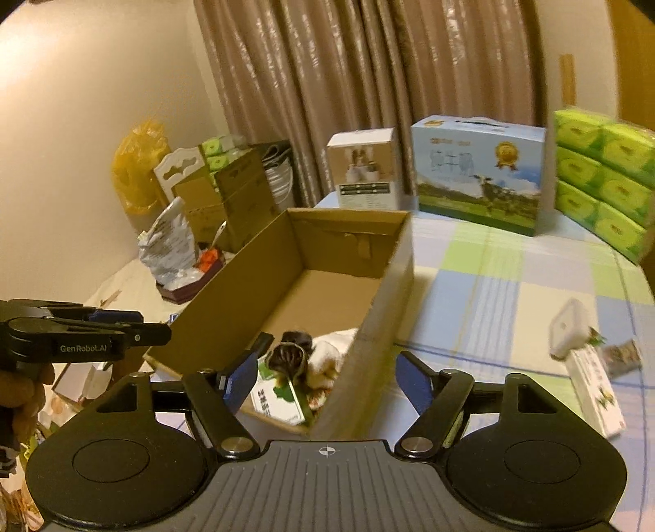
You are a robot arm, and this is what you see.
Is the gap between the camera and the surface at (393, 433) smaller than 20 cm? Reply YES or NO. NO
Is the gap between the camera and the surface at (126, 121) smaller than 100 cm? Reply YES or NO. NO
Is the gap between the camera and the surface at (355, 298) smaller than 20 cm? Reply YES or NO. NO
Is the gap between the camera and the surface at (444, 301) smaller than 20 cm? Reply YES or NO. NO
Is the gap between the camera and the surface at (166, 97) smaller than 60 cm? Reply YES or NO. NO
